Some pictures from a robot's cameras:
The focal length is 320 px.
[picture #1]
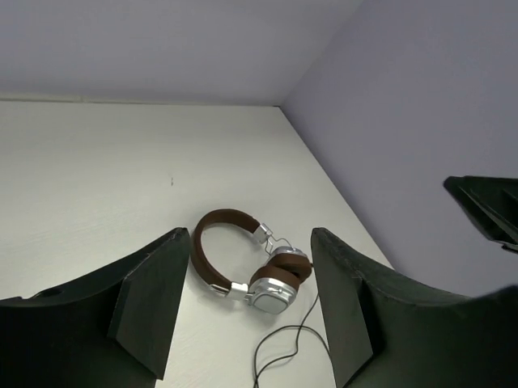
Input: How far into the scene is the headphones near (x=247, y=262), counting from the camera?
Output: 54.5 cm
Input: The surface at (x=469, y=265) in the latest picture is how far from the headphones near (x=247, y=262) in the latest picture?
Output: 50.2 cm
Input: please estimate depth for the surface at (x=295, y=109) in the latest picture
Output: 91.5 cm
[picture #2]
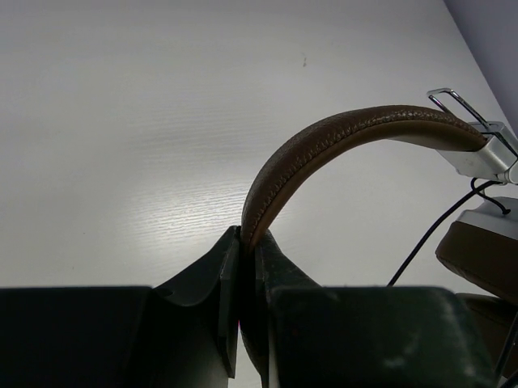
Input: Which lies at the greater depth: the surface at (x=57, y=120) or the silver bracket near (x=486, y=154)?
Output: the surface at (x=57, y=120)
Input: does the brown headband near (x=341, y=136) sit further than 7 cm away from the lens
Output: yes
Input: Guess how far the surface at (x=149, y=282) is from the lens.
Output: 27.9 cm
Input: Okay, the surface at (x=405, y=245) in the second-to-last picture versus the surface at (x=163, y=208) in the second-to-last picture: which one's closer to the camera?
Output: the surface at (x=163, y=208) in the second-to-last picture
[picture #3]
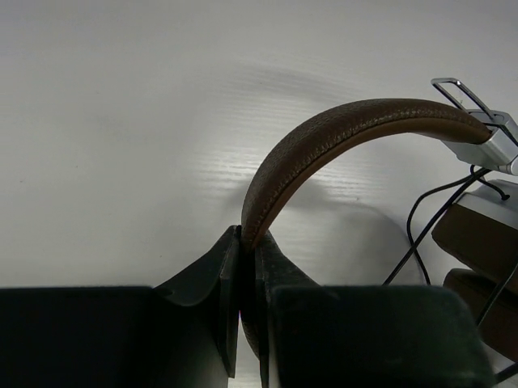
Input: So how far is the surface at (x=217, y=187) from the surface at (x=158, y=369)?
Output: 17.3 cm
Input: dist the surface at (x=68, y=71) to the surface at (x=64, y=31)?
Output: 2.8 cm
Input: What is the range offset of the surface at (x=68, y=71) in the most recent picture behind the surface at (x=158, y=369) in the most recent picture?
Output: 15.6 cm
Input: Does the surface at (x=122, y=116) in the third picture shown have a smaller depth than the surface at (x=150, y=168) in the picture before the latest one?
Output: yes
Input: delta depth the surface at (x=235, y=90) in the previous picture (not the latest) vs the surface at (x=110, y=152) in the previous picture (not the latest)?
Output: 8.5 cm
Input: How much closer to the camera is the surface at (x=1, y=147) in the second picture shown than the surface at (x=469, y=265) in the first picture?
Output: 41.4 cm
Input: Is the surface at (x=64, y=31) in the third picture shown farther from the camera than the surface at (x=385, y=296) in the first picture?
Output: yes
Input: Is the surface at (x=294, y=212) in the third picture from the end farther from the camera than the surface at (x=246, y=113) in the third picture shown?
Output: yes
